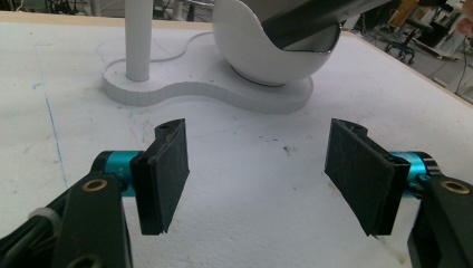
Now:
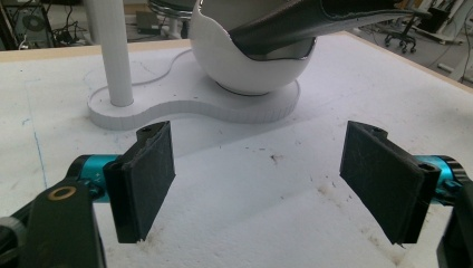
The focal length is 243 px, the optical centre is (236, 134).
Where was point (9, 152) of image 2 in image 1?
[20, 115]
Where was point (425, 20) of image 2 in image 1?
[426, 33]
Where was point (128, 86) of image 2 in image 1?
[147, 61]
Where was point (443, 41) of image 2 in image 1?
[440, 56]
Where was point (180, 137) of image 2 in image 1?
[194, 119]
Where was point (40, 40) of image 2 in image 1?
[38, 8]
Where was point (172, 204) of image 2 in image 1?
[187, 185]
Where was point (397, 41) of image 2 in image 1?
[397, 51]
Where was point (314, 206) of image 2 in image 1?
[325, 199]
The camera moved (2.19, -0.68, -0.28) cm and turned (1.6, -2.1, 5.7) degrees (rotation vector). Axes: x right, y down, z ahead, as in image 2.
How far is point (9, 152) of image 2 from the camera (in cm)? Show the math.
Match in image 1: (20, 115)
Lens distortion: small
Without the rotation = (20, 115) rotated by (-1.6, 2.1, -5.7) degrees = (35, 143)
Parallax in x = 35 - 9 = 26 px
Pixels from centre = 35 - 236 = -201 px
Depth = (focal length × move right - pixels from centre × move ahead) / parallax = (243 × 2.19 - (-201) × (-0.28)) / 26 = (532.17 - 56.28) / 26 = 475.89 / 26 = 18.3 cm
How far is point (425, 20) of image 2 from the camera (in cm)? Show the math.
Match in image 1: (426, 33)
Lens distortion: small
Without the rotation = (426, 33) rotated by (-1.6, 2.1, -5.7) degrees = (427, 19)
Parallax in x = 427 - 425 = 2 px, too small to triangulate
Depth ≈ 360.7 cm
